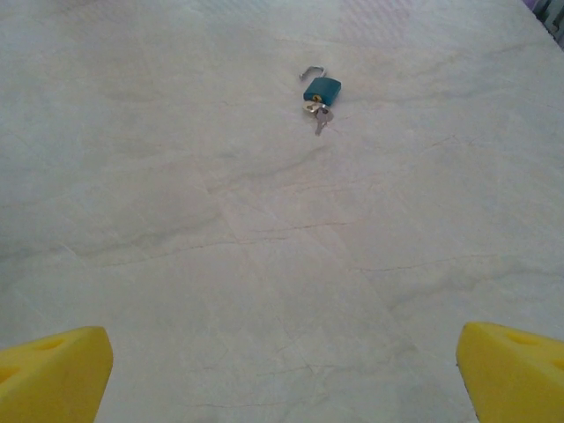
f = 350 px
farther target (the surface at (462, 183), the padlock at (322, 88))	the padlock at (322, 88)
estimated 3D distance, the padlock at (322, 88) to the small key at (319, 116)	2.6 cm
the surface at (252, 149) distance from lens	26.4 cm
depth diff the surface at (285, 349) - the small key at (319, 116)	-10.4 cm
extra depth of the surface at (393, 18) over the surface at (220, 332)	18.9 cm
